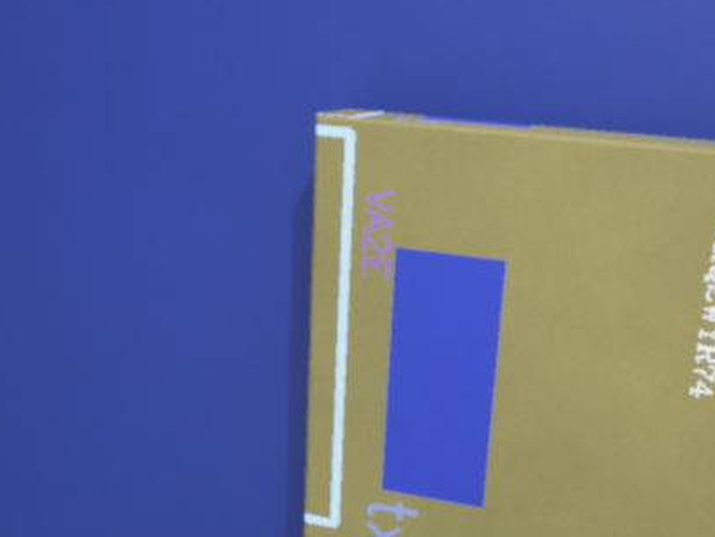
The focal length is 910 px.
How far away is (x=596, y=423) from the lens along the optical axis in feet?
0.584

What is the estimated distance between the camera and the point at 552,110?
7.46 inches

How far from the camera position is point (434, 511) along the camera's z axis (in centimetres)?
19.4

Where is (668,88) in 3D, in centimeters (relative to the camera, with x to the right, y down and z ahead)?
(6.3, -3.6, 18.1)

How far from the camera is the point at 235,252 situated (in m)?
0.221

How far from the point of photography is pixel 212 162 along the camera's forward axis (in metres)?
0.218

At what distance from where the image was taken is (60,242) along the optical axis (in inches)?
9.30

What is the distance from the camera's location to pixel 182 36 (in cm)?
21.3

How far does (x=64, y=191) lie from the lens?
0.763ft

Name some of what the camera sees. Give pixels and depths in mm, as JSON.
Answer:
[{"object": "box", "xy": [543, 419], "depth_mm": 181}]
